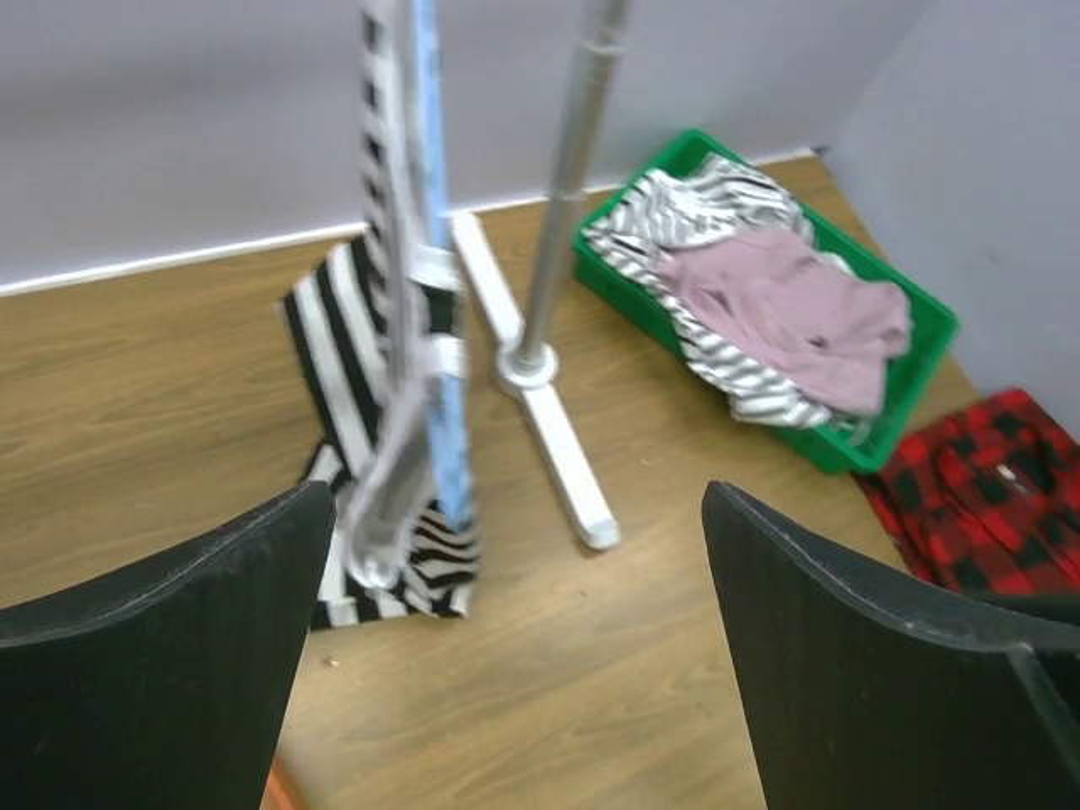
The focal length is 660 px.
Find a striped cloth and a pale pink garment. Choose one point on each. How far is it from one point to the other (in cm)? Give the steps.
Striped cloth: pixel (662, 215), depth ≈ 69.5 cm
Pale pink garment: pixel (827, 328), depth ≈ 69.8 cm
Difference in the image plane ≈ 21.2 cm
Depth difference = 69.8 - 69.5 = 0.3 cm
Distance = sqrt(difference in the image plane^2 + depth difference^2) = sqrt(21.2^2 + 0.3^2) = 21.2 cm
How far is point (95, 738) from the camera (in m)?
0.072
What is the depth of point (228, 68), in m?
0.501
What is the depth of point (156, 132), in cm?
52.3
